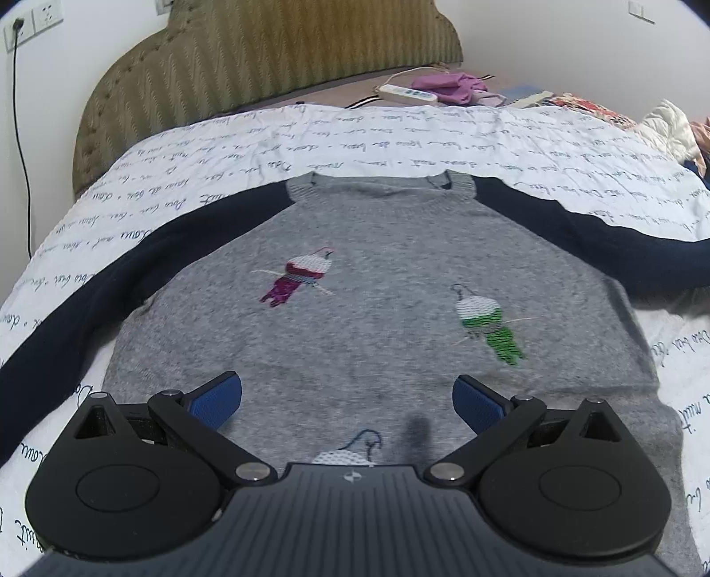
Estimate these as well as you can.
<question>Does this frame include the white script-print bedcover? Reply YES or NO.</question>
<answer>YES</answer>
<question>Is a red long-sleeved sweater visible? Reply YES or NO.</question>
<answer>NO</answer>
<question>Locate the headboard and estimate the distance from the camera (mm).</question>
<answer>249,58, 786 mm</answer>
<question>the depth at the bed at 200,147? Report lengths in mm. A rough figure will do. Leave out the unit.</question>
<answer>517</answer>
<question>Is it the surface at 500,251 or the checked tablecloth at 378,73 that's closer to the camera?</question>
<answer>Can't see any checked tablecloth</answer>
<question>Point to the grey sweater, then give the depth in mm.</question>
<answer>377,284, 251 mm</answer>
